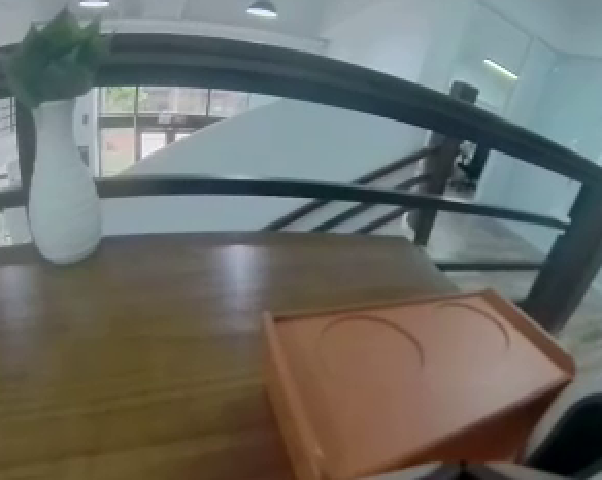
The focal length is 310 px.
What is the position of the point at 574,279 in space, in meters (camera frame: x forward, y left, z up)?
(1.008, -1.173, -0.125)

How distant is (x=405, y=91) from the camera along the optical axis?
0.578m

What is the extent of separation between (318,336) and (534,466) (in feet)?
0.586

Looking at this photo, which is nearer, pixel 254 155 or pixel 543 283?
pixel 543 283

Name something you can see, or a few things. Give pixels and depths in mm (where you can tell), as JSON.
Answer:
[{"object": "dark railing", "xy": [394, 97], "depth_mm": 576}, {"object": "white vase", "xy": [60, 190]}]

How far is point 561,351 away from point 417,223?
237.2 cm

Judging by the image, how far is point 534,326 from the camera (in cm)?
23.5

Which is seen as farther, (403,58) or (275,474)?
(403,58)

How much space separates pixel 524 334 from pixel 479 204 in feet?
2.001

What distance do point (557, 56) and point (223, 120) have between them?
161.29 inches

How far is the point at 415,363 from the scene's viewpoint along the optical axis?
8.25 inches

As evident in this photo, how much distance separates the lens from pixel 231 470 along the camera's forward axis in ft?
0.680

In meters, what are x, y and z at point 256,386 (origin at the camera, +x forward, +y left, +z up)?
(0.279, 0.047, -0.127)

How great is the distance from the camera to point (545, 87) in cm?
321.3

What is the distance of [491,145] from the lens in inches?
25.95

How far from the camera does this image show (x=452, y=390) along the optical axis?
0.185m

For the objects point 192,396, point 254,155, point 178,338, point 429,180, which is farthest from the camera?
point 429,180

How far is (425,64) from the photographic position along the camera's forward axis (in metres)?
2.937
